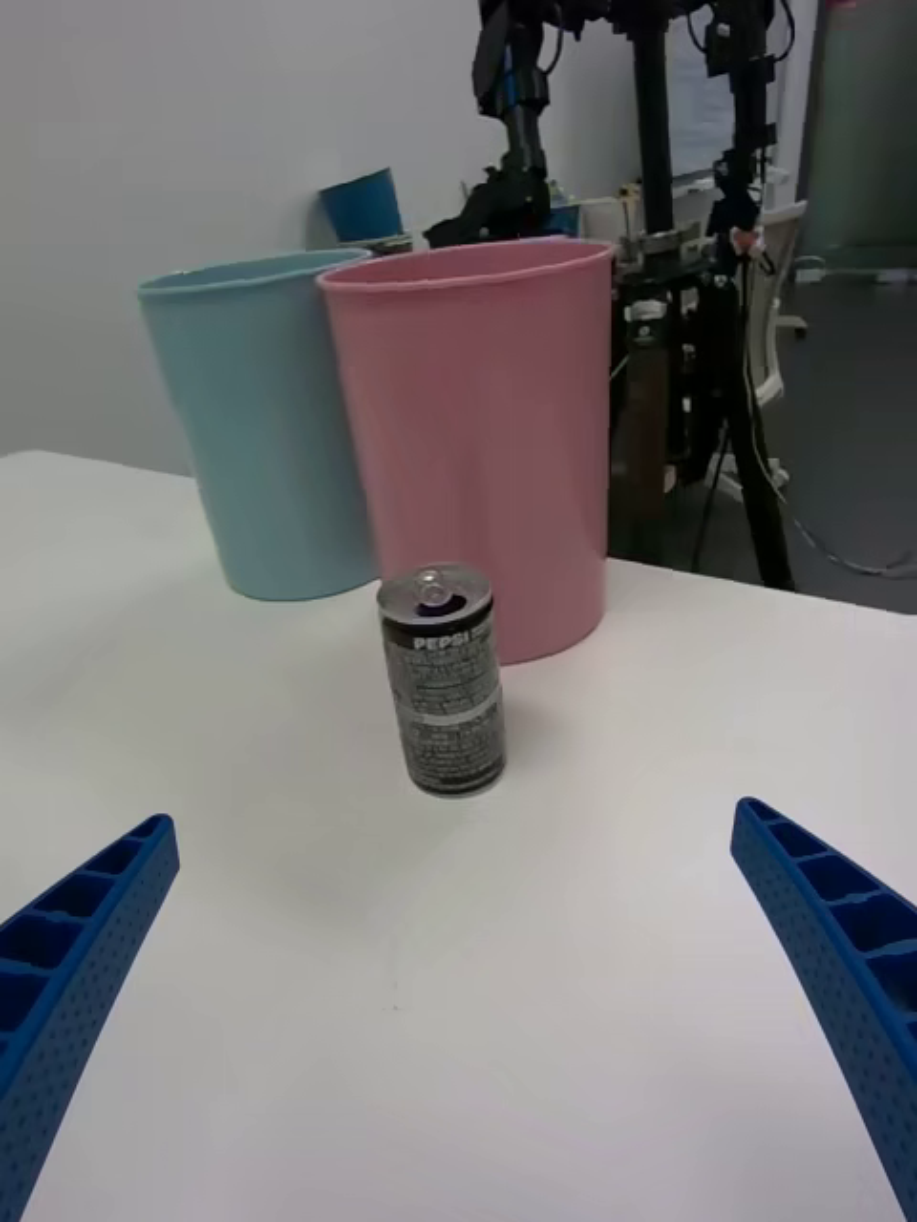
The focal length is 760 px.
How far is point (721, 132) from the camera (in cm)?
340.1
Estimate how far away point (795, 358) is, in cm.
418.1
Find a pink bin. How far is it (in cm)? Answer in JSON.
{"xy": [476, 442], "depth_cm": 38.6}
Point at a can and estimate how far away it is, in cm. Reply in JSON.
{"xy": [440, 682], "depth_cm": 33.1}
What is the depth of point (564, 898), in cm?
31.1
